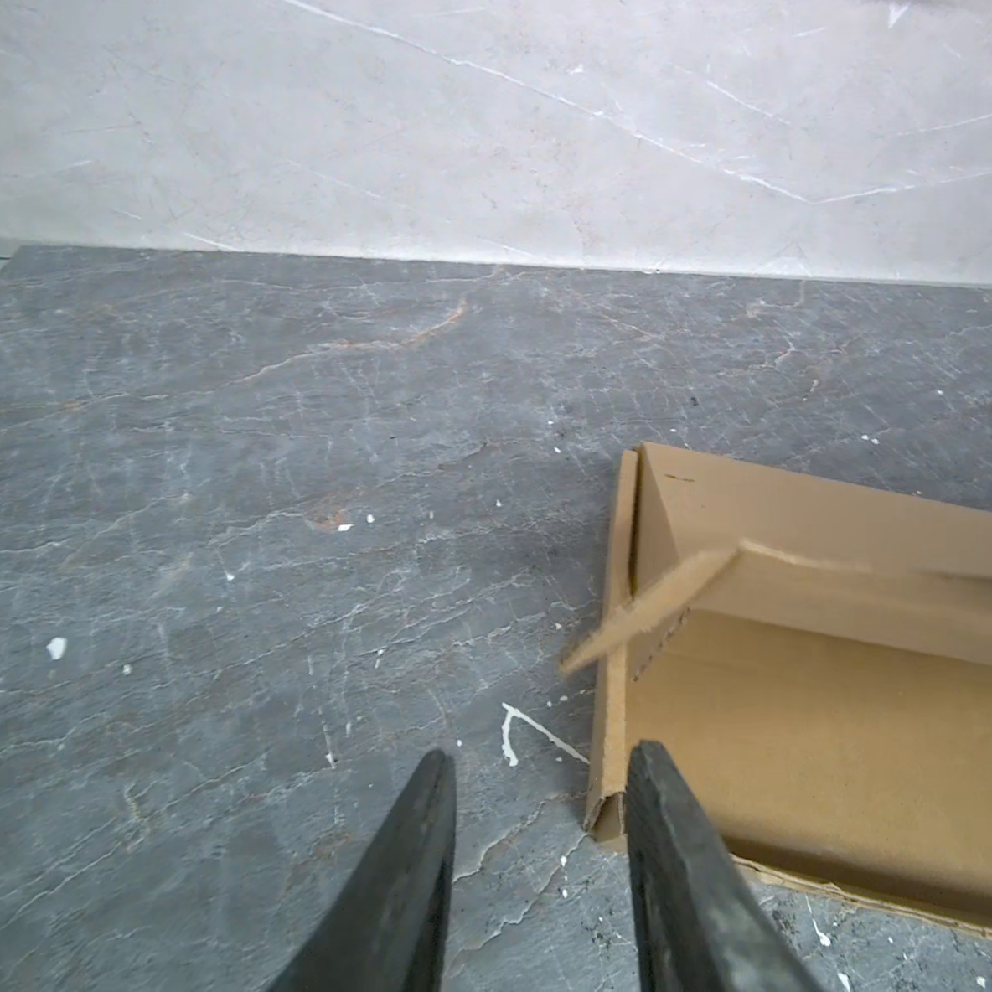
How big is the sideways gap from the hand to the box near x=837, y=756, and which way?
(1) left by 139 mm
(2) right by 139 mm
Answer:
2
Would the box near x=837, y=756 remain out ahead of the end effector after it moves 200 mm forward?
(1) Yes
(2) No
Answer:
2
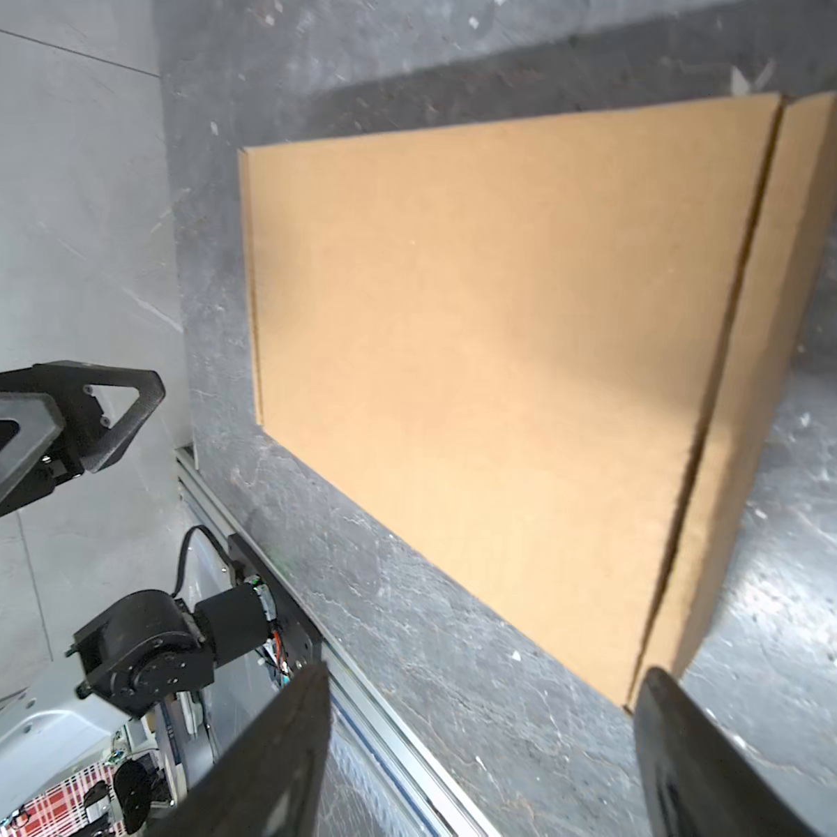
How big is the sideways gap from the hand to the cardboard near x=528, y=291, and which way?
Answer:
Right by 17 mm
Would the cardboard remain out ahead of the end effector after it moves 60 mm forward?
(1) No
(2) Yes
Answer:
2
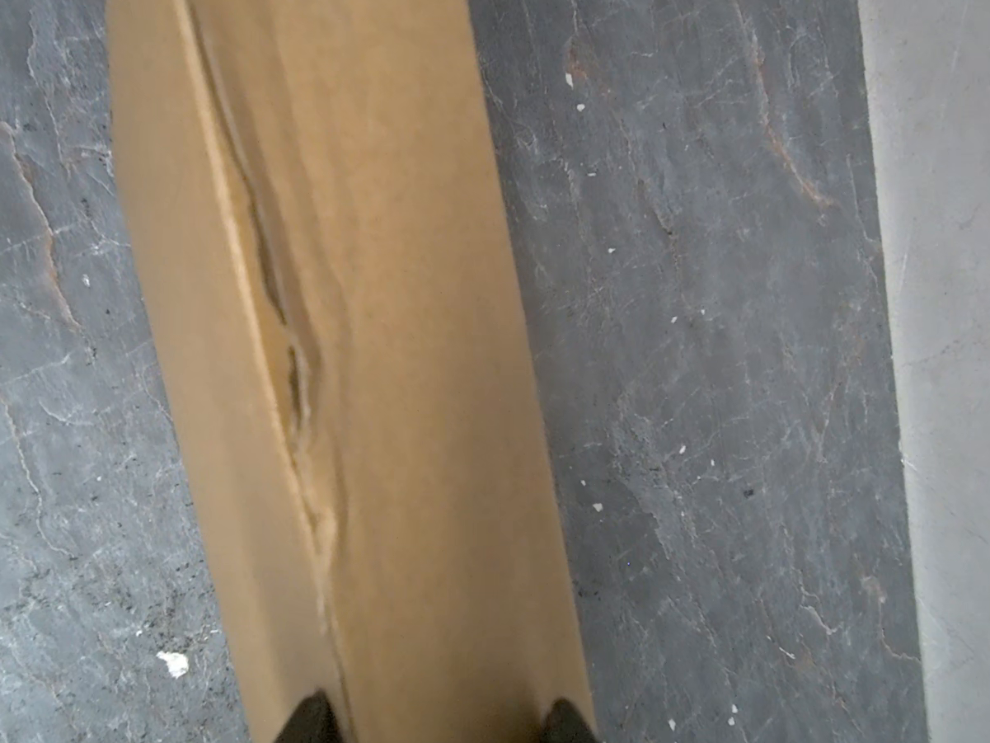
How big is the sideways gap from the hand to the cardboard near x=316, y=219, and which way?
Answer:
Left by 14 mm
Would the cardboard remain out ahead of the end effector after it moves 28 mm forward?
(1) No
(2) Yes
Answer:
1
